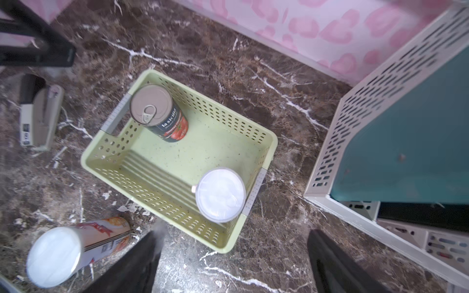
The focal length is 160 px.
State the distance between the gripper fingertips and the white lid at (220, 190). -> 0.122 metres
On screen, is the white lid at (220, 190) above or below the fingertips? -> above
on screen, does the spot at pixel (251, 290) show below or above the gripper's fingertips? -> below
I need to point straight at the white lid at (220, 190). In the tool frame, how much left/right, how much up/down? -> 0.017 metres left, 0.057 metres down
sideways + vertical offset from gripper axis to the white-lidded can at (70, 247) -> 0.217 metres left, 0.121 metres down
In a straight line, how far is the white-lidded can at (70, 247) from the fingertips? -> 0.260 metres
